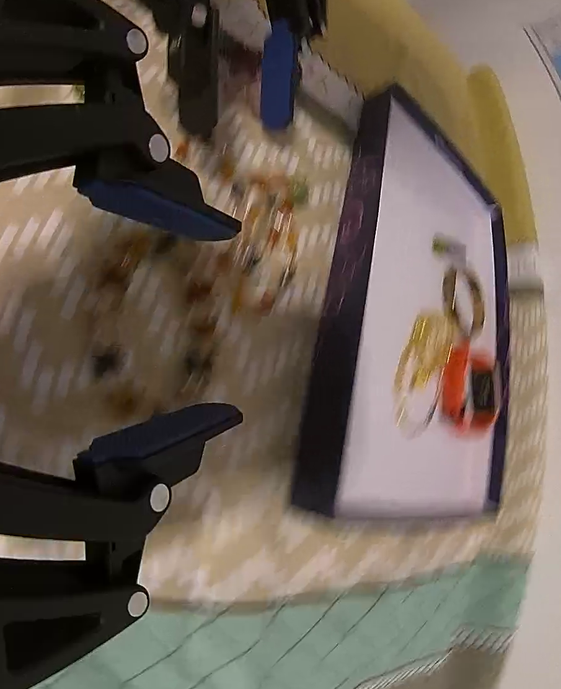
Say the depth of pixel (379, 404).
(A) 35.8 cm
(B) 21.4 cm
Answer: B
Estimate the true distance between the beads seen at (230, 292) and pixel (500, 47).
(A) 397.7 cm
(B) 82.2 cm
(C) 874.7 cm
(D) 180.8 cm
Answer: B
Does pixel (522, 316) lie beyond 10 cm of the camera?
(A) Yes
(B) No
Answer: A
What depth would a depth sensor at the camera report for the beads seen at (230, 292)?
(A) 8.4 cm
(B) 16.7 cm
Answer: B
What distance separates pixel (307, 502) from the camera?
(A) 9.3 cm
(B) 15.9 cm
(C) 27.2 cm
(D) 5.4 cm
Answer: B
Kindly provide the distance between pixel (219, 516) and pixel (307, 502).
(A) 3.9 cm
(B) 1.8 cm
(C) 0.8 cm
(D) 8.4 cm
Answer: A
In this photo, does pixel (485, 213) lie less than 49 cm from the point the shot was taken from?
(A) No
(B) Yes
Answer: B
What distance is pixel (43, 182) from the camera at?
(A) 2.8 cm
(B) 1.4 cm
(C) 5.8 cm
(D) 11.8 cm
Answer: D
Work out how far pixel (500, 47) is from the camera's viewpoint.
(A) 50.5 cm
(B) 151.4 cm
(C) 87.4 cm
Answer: A
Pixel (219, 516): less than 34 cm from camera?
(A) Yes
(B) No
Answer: A
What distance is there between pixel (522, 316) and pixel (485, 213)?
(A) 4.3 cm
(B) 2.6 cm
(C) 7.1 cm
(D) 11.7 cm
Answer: D
